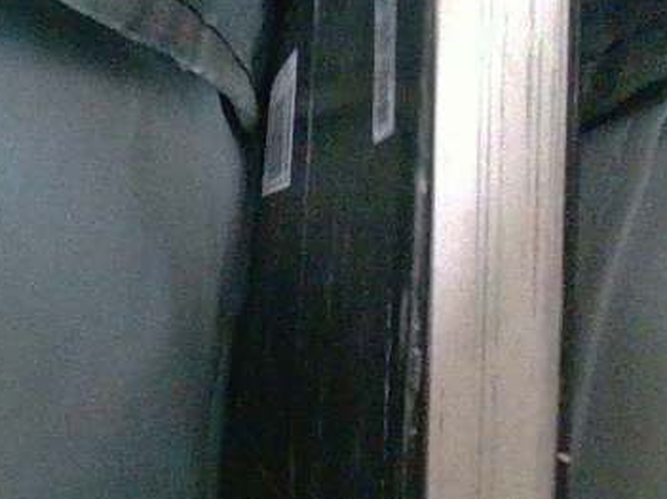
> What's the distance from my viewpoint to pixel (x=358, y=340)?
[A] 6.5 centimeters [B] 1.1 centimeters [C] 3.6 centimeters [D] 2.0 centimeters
[A]
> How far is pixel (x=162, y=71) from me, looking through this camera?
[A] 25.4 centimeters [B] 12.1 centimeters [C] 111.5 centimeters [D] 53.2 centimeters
[B]
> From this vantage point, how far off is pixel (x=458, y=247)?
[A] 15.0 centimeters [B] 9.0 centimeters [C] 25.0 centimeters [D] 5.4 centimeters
[D]
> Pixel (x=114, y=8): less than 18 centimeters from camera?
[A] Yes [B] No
[A]
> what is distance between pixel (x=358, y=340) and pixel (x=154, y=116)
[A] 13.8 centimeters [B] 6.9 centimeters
[B]
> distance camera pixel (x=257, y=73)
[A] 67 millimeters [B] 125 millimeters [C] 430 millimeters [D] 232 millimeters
[B]
